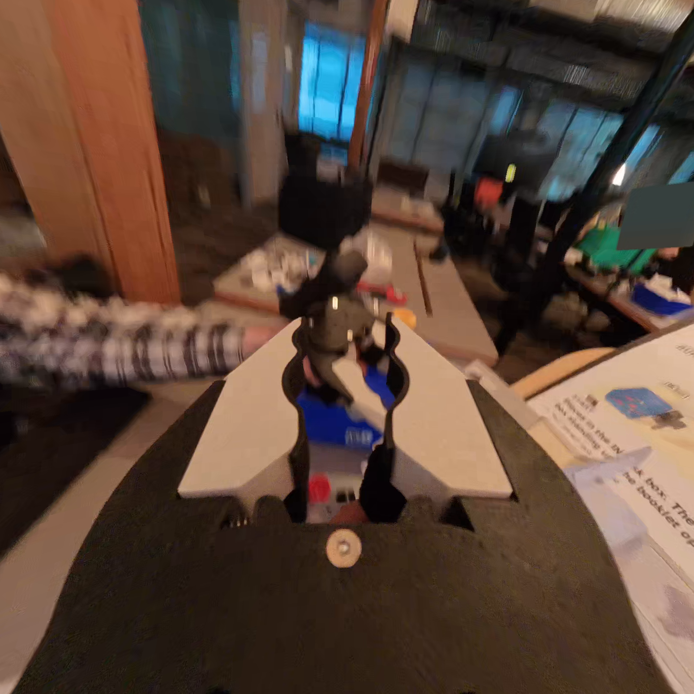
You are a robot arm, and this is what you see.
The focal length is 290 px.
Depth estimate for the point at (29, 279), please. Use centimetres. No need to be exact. about 50 cm
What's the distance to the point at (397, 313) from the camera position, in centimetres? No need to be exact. about 81 cm
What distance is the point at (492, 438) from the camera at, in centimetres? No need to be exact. about 7 cm
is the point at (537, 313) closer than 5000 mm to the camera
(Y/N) Y
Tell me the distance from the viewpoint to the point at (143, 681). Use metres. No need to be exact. about 0.04 m
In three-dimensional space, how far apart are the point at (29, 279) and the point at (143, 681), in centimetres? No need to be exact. about 72 cm
